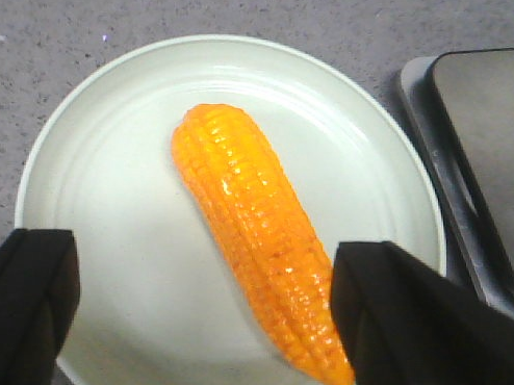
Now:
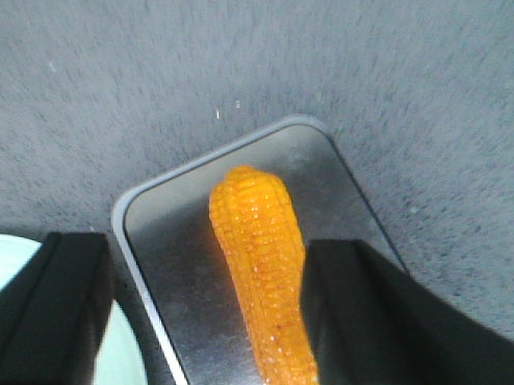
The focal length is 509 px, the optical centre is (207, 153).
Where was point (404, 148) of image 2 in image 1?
out of view
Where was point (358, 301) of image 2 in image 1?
on the gripper
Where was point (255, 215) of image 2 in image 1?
moved
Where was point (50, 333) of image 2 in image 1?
on the gripper
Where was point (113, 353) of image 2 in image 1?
[378, 203]
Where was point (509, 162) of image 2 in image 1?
out of view
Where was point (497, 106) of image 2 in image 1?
out of view
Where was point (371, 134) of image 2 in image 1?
out of view
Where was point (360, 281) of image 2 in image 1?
on the gripper
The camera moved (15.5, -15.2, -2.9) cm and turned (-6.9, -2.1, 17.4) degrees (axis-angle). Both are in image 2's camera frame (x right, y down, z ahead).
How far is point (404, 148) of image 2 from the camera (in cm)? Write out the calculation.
Same point in image 1: out of view, so can't triangulate
Depth by eye ≈ 34.7 cm
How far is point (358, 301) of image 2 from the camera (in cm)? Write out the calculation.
Same point in image 1: it moves with the camera, so can't triangulate
Depth by eye ≈ 9.1 cm
